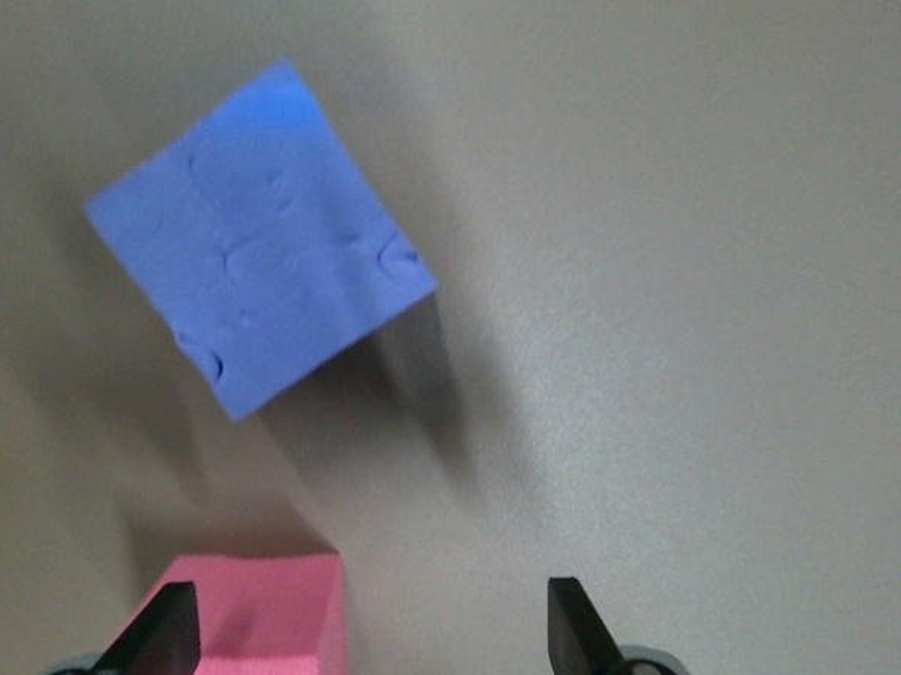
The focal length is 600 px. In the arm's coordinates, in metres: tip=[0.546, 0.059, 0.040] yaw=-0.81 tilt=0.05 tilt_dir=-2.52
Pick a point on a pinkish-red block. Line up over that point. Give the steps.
Pinkish-red block: at (264, 643)
Going straight down, the gripper lands at: (382, 519)
Gap right in the image ≈ -0.030 m
Gap up in the image ≈ -0.013 m
Image right, in the arm's axes = (cos(yaw), sin(yaw)) = (cos(-0.81), sin(-0.81)) = (0.689, -0.724)
Image up, in the arm's axes = (-sin(yaw), cos(yaw)) = (0.724, 0.689)
Move = gap right × image right + gap up × image up = -0.030 × (0.689, -0.724) + (-0.013) × (0.724, 0.689) = (-0.030, 0.013) m
Goal = tip + move = (0.546, 0.059) + (-0.030, 0.013) = (0.516, 0.072) m
Length of the move = √((-0.030)² + 0.013²) = 0.033 m
Lined up before the move (within 0.02 m)? 0.033 ≥ 0.02, so no
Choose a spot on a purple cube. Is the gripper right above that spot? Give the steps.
Purple cube: at (258, 258)
Going straight down, the gripper lands at: (382, 519)
Gap right in the image ≈ -0.026 m
Gap up in the image ≈ 0.089 m
Image right, in the arm's axes = (cos(yaw), sin(yaw)) = (cos(-0.81), sin(-0.81)) = (0.689, -0.724)
Image up, in the arm's axes = (-sin(yaw), cos(yaw)) = (0.724, 0.689)
Move = gap right × image right + gap up × image up = -0.026 × (0.689, -0.724) + 0.089 × (0.724, 0.689) = (0.047, 0.080) m
Goal = tip + move = (0.546, 0.059) + (0.047, 0.080) = (0.593, 0.139) m
Length of the move = √(0.047² + 0.080²) = 0.093 m
Lined up (within 0.02 m)? 0.093 ≥ 0.02, so no
